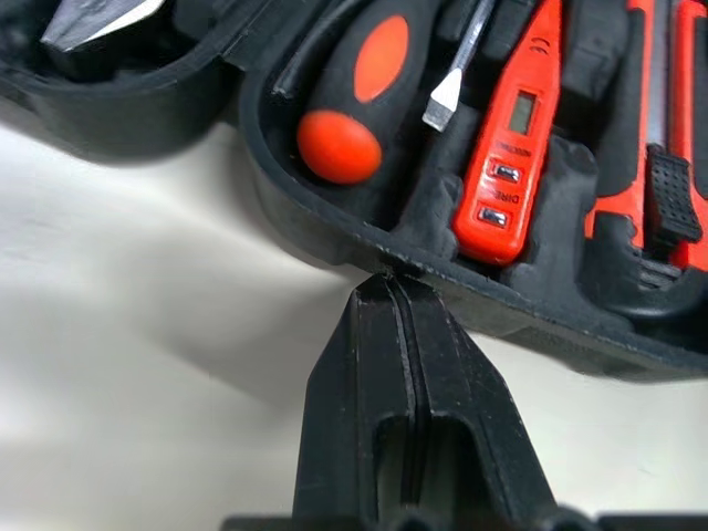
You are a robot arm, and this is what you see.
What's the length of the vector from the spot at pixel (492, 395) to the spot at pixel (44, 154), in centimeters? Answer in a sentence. A string stretched from the spot at pixel (492, 395) to the spot at pixel (44, 154) would measure 11.2cm.
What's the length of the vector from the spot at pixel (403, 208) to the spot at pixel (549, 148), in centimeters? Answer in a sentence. A string stretched from the spot at pixel (403, 208) to the spot at pixel (549, 148) would measure 4.4cm.
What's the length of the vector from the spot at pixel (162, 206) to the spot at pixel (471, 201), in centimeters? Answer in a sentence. A string stretched from the spot at pixel (162, 206) to the spot at pixel (471, 201) would measure 7.5cm.
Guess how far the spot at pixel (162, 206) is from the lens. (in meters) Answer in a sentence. Measured from the camera, the spot at pixel (162, 206) is 0.106m away.
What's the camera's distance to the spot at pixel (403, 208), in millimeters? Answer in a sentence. From where the picture was taken, the spot at pixel (403, 208) is about 108mm away.
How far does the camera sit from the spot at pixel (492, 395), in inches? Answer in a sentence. The range from the camera to the spot at pixel (492, 395) is 2.4in.
